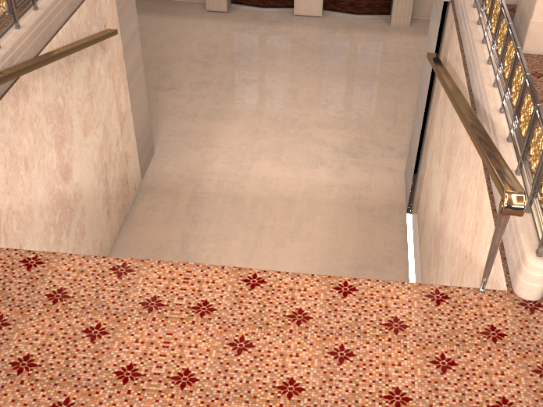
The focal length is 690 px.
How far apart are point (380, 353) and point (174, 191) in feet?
22.5

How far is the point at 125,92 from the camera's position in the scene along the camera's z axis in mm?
9422

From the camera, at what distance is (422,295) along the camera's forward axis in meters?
4.15

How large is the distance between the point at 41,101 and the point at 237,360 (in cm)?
414

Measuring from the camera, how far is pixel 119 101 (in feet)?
30.1

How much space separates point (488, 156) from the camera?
4259 mm

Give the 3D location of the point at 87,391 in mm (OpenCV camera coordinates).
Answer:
(-957, 976, 3532)

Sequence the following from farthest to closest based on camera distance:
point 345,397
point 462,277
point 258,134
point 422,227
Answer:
point 258,134, point 422,227, point 462,277, point 345,397

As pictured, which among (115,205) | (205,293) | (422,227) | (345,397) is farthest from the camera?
(115,205)

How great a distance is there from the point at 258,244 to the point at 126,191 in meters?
1.98

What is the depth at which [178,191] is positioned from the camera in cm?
1025

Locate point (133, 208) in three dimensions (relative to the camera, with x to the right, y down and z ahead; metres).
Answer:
(-1.94, 0.09, 9.88)

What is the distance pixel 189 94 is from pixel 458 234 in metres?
7.60

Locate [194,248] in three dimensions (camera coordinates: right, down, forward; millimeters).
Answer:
(-1012, 603, 9175)

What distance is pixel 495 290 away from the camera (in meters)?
4.20

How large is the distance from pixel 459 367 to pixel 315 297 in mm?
954

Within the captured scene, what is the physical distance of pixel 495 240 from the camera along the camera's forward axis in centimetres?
393

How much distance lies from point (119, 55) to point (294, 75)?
4.88 metres

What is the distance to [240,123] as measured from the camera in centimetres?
1189

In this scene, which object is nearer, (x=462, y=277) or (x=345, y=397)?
(x=345, y=397)

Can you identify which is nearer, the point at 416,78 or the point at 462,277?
the point at 462,277

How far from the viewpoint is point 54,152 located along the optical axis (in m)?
7.19

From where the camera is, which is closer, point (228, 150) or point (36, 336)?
point (36, 336)
